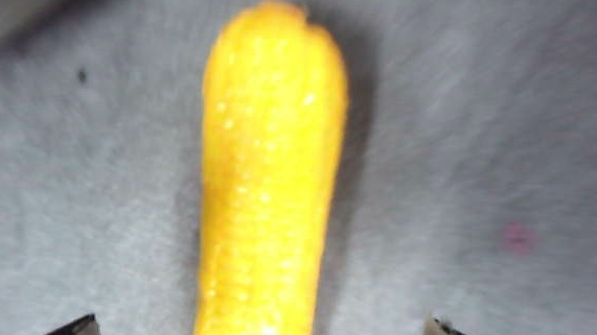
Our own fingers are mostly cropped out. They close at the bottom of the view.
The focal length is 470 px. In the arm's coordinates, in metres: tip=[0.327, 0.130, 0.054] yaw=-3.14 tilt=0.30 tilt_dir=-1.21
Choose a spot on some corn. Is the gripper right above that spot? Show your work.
Corn: pixel (265, 223)
Going straight down, the gripper lands at: (272, 321)
Gap right in the image ~ -0.003 m
Gap up in the image ~ 0.029 m
Image right, in the arm's axes = (cos(yaw), sin(yaw)) = (cos(-3.14), sin(-3.14)) = (-1.000, -0.002)
Image up, in the arm's axes = (-sin(yaw), cos(yaw)) = (0.002, -1.000)
Move = gap right * image right + gap up * image up = -0.003 * (-1.000, -0.002) + 0.029 * (0.002, -1.000) = (0.003, -0.029) m
New position = tip + move = (0.327, 0.130) + (0.003, -0.029) = (0.330, 0.101) m
Distance to move = sqrt(0.003**2 + (-0.029)**2) = 0.029 m
Lined up (within 0.02 m)? 0.029 >= 0.02, so no
